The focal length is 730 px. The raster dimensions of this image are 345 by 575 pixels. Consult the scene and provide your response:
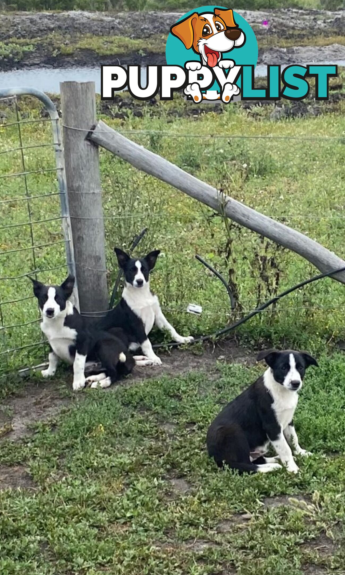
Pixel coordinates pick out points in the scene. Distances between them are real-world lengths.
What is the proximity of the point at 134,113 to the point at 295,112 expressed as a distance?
3.84 meters

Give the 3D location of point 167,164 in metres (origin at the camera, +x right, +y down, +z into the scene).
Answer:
(-0.04, -0.96, 5.71)

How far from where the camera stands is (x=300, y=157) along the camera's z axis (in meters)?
12.3

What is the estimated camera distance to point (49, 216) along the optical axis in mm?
9218

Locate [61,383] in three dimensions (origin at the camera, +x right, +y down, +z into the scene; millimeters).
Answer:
(-860, 747, 5660)

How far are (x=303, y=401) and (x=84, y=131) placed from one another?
263cm

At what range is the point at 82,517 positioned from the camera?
3908 millimetres

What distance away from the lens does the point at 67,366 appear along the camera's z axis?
5.87 meters

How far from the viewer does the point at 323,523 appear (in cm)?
376

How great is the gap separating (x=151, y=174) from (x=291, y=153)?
7.32 meters

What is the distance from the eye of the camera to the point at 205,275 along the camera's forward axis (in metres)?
7.01

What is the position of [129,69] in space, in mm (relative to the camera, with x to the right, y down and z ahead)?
(-1268, -6506, 21781)

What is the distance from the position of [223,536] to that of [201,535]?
0.11 meters

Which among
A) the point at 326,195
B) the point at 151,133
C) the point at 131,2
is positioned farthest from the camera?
the point at 131,2

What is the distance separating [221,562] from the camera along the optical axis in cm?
353

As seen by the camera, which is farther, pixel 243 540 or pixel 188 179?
pixel 188 179

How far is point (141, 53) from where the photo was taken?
28.0m

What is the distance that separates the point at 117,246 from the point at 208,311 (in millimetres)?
984

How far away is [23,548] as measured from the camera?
3.66m

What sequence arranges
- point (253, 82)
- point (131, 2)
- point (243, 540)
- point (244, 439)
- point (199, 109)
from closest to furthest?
point (243, 540) < point (244, 439) < point (199, 109) < point (253, 82) < point (131, 2)

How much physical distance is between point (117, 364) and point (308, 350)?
1561mm

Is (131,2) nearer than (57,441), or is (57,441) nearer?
(57,441)

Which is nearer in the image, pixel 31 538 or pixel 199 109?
pixel 31 538
